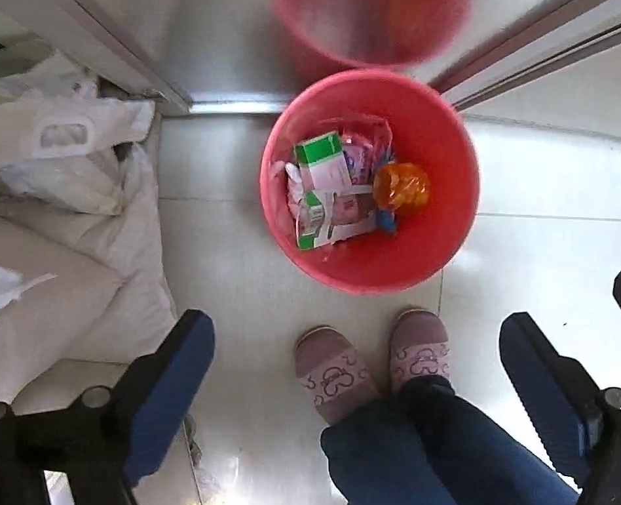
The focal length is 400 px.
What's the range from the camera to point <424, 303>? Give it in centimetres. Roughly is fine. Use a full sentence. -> Point <424, 303> lies at roughly 63 centimetres from the camera.
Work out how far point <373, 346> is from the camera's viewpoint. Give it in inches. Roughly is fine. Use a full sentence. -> The range from the camera to point <373, 346> is 25 inches.
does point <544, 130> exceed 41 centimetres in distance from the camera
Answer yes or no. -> yes
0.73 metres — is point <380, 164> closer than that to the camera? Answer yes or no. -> yes
